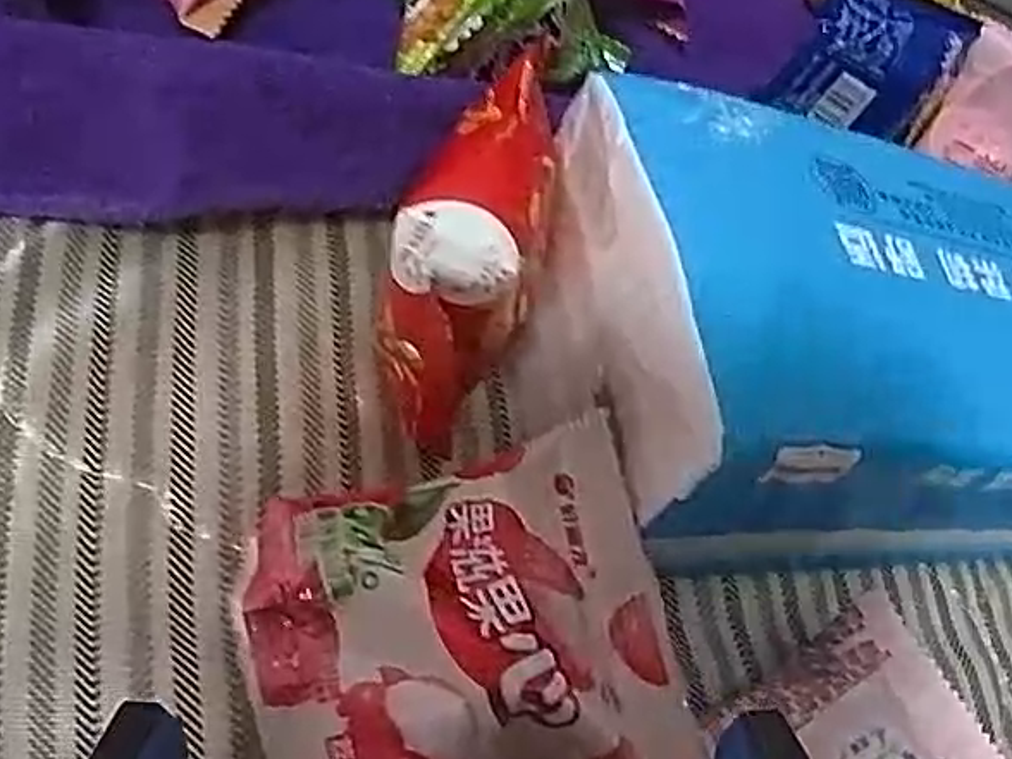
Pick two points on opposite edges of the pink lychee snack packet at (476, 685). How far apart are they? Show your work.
Actual size ~ 6.9 cm
Edges: (261, 734), (671, 642)
Size in the image = sqrt((671 - 261)**2 + (734 - 642)**2) = 420 px
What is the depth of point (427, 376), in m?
0.182
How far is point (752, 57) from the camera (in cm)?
31.6
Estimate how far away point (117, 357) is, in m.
0.192
